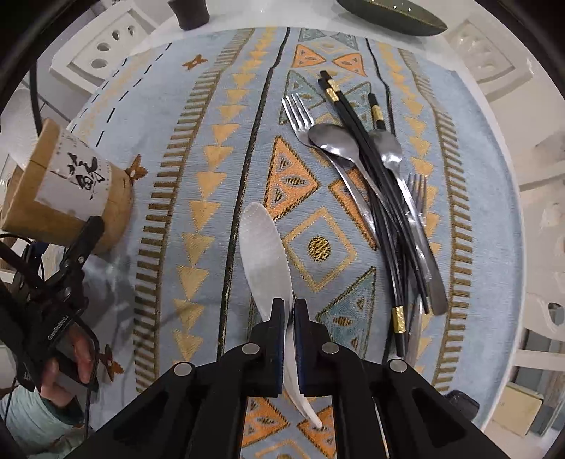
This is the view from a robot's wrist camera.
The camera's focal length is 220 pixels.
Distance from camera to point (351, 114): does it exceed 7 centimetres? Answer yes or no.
Yes.

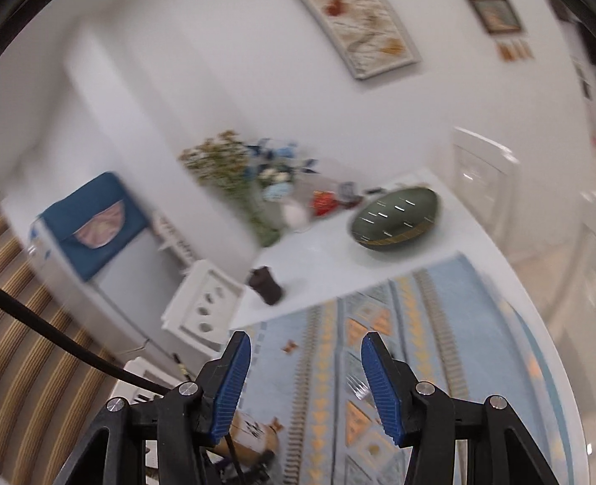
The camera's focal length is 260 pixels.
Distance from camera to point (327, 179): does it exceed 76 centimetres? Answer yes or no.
Yes.

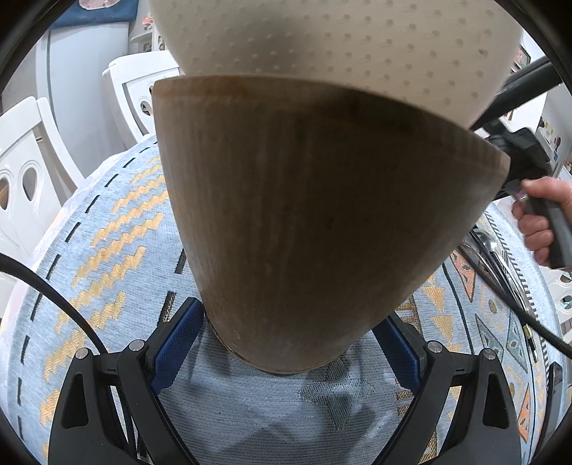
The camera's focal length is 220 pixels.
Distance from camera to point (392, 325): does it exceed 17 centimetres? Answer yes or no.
No.

